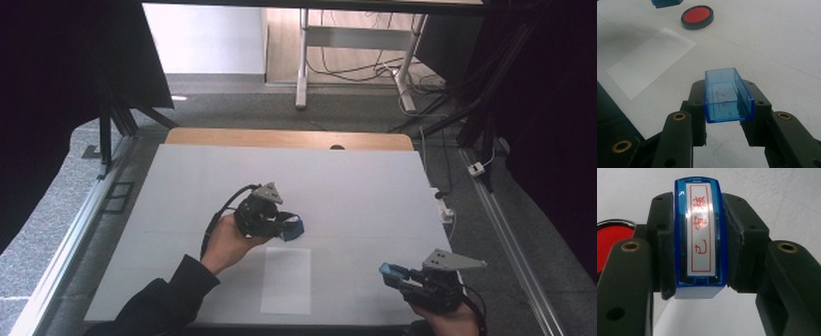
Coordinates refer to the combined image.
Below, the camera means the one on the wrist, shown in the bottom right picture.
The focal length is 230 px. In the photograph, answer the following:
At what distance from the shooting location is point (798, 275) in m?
0.070

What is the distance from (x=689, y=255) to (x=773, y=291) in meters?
0.036

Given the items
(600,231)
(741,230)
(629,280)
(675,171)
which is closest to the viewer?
(629,280)

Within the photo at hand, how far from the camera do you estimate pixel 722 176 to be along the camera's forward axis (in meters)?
0.252

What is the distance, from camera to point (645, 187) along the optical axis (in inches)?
8.76

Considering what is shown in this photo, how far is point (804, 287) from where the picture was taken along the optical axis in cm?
6.6

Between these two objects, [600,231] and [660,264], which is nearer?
[660,264]

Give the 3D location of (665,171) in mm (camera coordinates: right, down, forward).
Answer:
(-46, -85, 236)

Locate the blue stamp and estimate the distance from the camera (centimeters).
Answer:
(700, 239), 10.0 centimeters

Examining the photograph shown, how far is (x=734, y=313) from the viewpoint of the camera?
7.91 inches

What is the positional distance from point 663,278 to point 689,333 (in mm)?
108

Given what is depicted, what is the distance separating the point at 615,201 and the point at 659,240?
0.151 metres

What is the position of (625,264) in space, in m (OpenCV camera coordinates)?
(-0.026, 0.004, 0.069)

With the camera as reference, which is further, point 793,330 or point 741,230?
point 741,230

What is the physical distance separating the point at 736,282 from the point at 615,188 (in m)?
0.173

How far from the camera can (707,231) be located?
100 mm

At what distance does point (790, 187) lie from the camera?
0.268 m

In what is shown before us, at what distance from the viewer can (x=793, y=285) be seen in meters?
0.066
